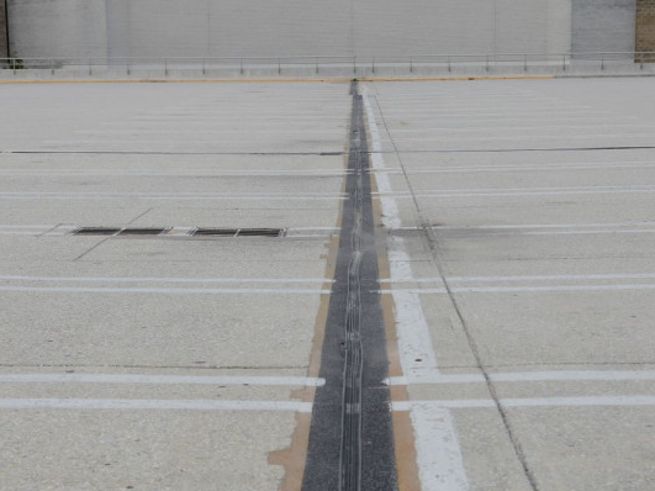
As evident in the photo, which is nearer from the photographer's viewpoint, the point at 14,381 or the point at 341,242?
the point at 14,381

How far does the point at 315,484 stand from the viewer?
13.7 ft

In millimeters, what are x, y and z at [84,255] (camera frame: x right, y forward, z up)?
(-1935, 8697, -83)

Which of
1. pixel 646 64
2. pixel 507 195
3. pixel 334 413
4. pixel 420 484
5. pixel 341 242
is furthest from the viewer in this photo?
pixel 646 64

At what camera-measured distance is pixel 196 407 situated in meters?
5.02

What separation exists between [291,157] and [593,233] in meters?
7.22

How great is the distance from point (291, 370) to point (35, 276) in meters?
3.03

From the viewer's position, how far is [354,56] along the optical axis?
5553 centimetres

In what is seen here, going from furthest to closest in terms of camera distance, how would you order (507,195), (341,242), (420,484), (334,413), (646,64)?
(646,64) → (507,195) → (341,242) → (334,413) → (420,484)

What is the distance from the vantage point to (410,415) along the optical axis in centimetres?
487

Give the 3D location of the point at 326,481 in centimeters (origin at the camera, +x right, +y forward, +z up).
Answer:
(0, 418, -91)

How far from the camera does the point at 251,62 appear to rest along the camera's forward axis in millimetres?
55922

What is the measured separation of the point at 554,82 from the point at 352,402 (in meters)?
39.7

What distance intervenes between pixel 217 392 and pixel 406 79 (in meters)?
41.5

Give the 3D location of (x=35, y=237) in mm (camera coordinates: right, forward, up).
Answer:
(-2530, 9458, 70)

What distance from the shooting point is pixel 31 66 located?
2234 inches

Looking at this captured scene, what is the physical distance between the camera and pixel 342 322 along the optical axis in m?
6.49

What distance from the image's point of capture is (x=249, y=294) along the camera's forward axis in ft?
24.0

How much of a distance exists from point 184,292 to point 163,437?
9.11 feet

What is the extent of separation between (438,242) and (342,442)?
4.71m

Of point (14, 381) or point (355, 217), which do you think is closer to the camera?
point (14, 381)

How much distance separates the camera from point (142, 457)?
4453 millimetres

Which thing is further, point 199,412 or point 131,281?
point 131,281
